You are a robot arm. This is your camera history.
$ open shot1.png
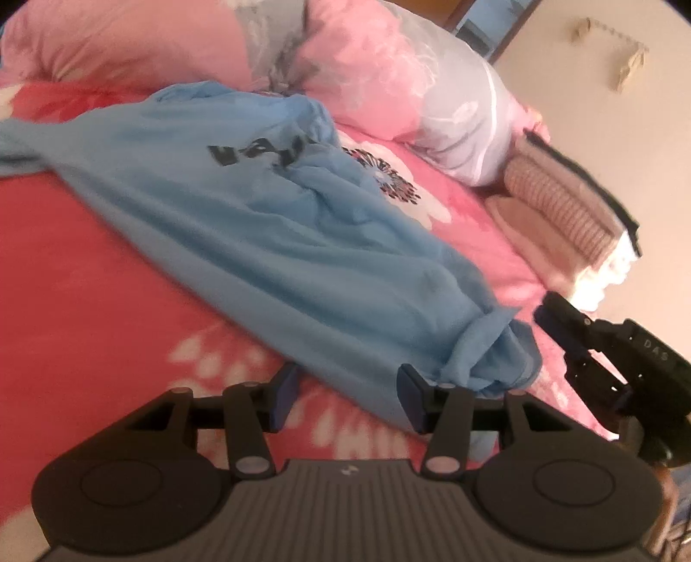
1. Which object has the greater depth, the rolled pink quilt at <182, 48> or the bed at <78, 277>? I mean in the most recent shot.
the rolled pink quilt
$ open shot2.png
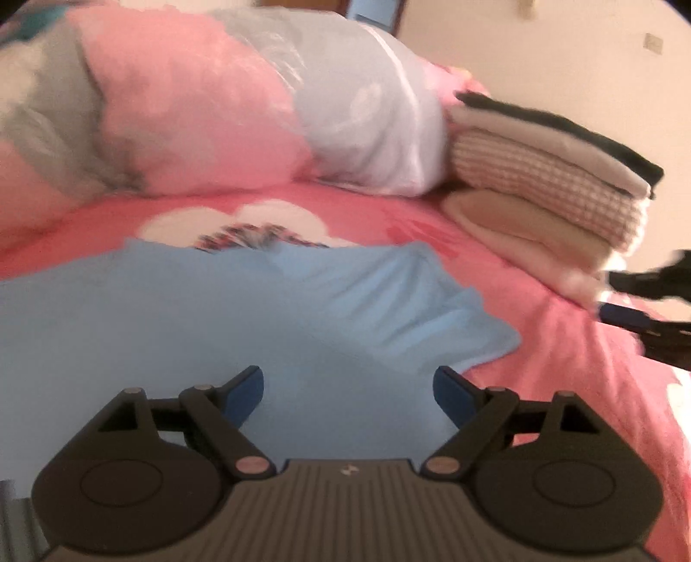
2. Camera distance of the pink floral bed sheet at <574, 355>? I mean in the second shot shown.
9.6 inches
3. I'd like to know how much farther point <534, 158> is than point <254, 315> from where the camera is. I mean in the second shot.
4.6 inches
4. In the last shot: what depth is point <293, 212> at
14.3 inches
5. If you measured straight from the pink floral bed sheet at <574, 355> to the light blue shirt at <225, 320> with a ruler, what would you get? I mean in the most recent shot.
11.7 inches
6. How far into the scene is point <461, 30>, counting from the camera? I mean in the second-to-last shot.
76.0 inches
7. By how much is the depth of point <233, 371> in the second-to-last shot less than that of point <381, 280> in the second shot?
5.2 inches
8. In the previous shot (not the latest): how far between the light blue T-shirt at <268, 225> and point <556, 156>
21.6 inches
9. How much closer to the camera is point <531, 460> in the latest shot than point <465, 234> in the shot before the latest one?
15.3 inches
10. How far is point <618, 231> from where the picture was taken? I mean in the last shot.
10.2 inches
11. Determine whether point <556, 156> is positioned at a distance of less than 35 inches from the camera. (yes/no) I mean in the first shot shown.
yes
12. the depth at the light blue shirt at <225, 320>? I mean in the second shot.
7.6 inches
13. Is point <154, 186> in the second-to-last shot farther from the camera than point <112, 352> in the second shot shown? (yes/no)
yes
